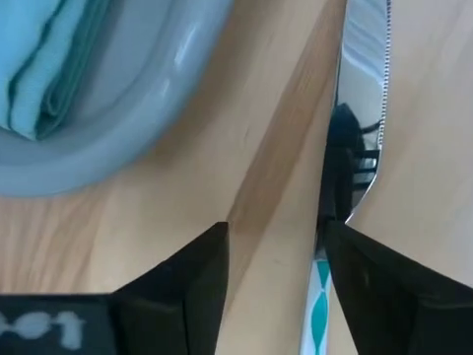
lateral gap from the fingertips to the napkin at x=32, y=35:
7 centimetres left
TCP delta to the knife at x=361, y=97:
2 centimetres right, 5 centimetres up, 1 centimetre forward
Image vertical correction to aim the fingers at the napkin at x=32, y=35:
up
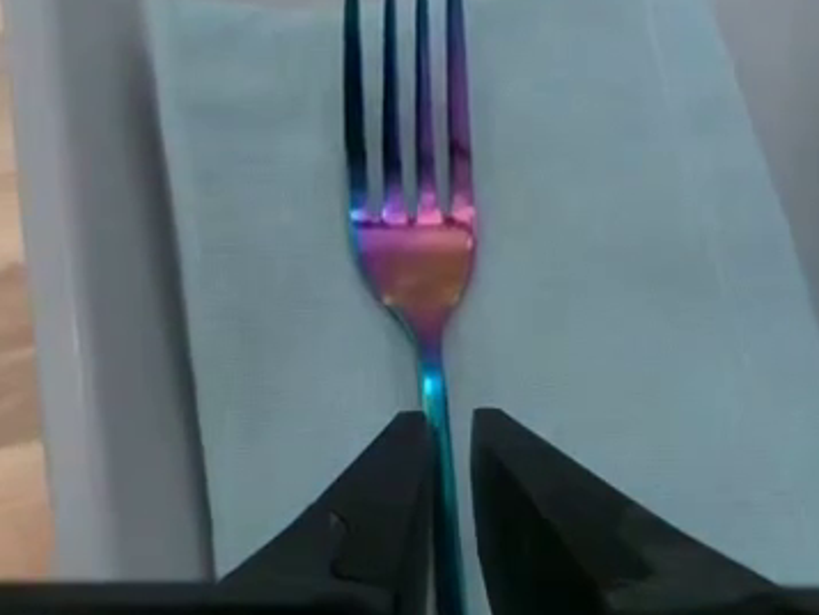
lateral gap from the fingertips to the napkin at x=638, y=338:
4 centimetres right
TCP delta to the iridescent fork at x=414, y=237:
1 centimetre left, 2 centimetres up, 4 centimetres forward
